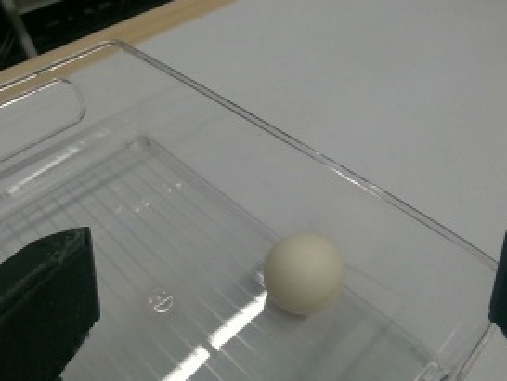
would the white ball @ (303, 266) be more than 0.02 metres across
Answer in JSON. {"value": true}
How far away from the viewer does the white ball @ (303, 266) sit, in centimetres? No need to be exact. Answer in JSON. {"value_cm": 20}
